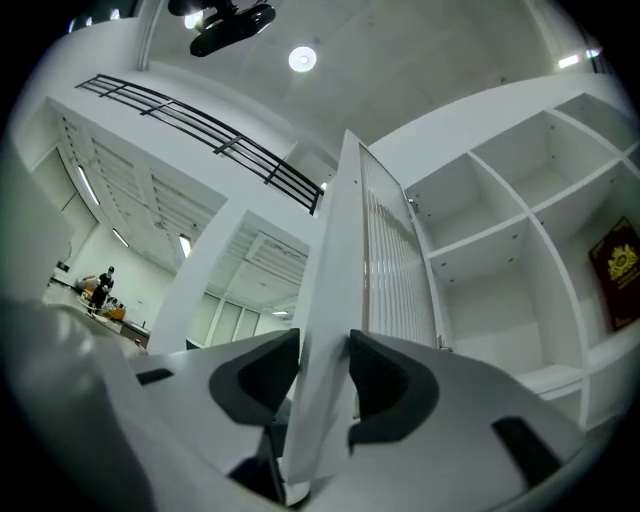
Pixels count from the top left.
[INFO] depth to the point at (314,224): 1.87 meters.
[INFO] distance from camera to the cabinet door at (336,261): 0.13 meters.
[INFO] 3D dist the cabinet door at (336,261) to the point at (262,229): 1.63 meters.
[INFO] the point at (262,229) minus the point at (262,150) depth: -0.48 meters.
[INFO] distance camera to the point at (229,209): 1.24 meters.
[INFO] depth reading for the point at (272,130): 2.89 meters.
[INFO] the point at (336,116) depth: 3.15 meters.
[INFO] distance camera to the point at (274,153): 2.73 meters.
